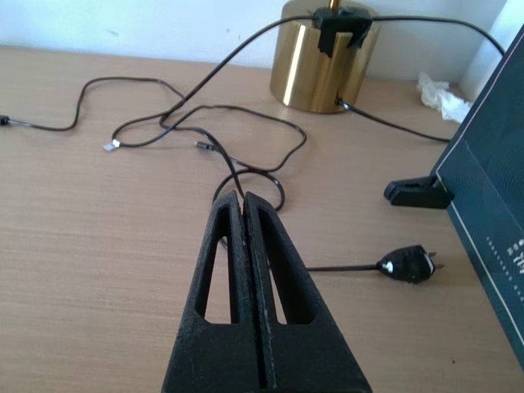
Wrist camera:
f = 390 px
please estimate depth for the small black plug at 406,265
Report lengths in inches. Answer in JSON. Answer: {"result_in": 13.3}
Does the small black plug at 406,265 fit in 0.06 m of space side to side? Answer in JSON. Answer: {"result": true}
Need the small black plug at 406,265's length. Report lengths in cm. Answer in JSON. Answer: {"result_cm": 4.6}
